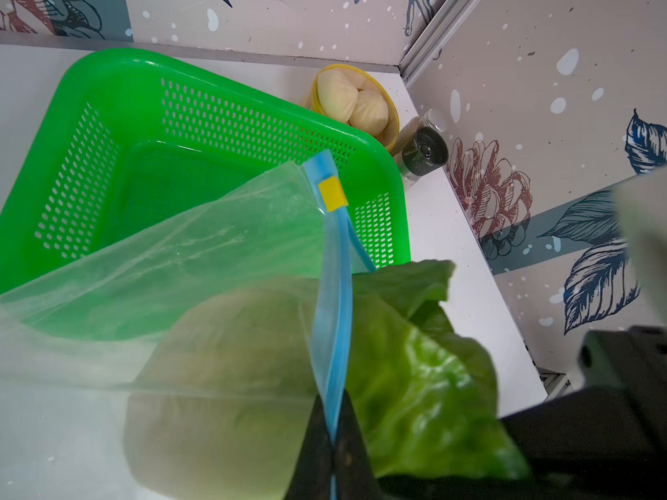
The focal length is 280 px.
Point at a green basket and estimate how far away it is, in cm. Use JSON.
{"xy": [155, 134], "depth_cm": 34.7}
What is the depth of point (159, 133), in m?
0.349
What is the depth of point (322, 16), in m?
0.521
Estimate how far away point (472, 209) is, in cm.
66.3
